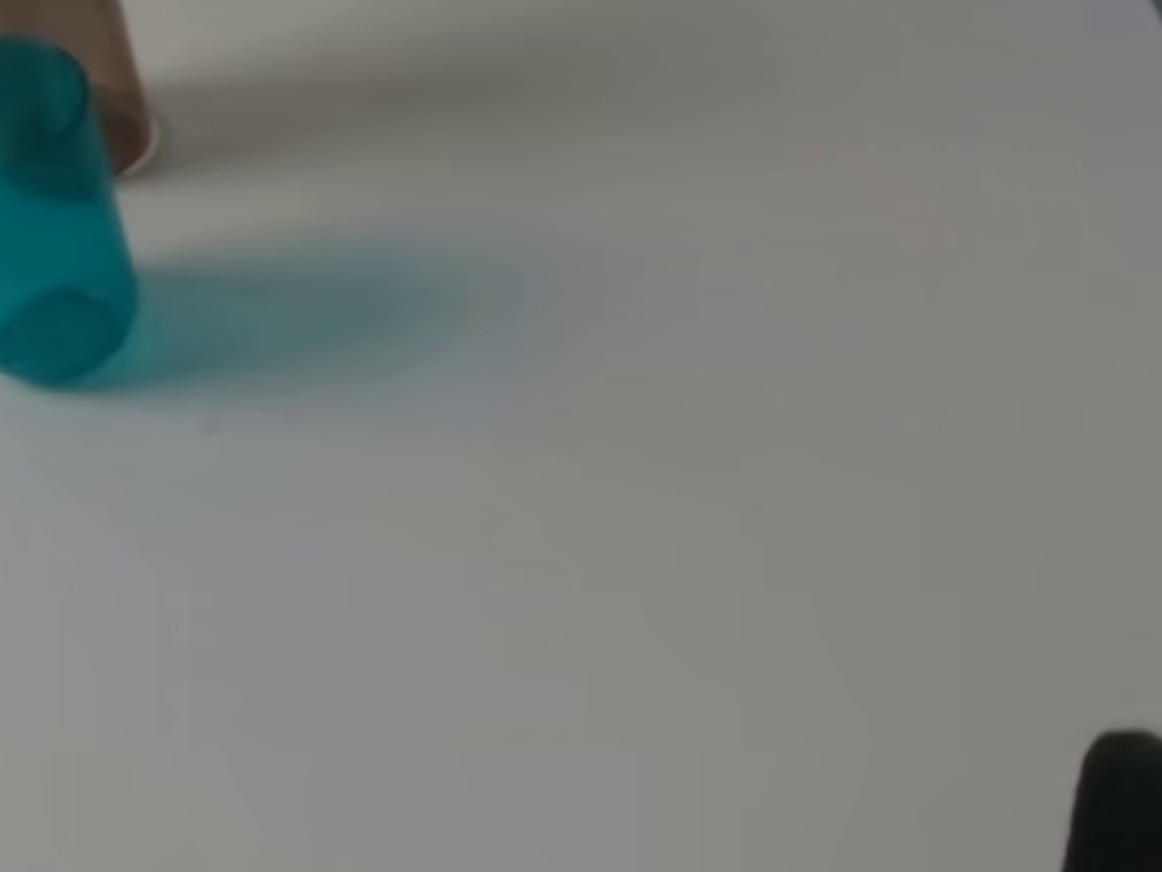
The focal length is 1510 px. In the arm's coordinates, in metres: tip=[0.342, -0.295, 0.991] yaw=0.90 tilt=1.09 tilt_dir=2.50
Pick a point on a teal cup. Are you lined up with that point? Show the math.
Teal cup: pixel (6, 209)
Going straight down, the gripper lands: below the image
Gap right in the image ≈ -0.122 m
Gap up in the image ≈ 0.260 m
Image right, in the arm's axes = (cos(yaw), sin(yaw)) = (cos(0.90), sin(0.90)) = (0.622, 0.783)
Image up, in the arm's axes = (-sin(yaw), cos(yaw)) = (-0.783, 0.622)
Move = gap right × image right + gap up × image up = -0.122 × (0.622, 0.783) + 0.260 × (-0.783, 0.622) = (-0.279, 0.066) m
Goal = tip + move = (0.342, -0.295) + (-0.279, 0.066) = (0.063, -0.229) m
Length of the move = √((-0.279)² + 0.066²) = 0.287 m
Lined up (within 0.02 m)? 0.287 ≥ 0.02, so no
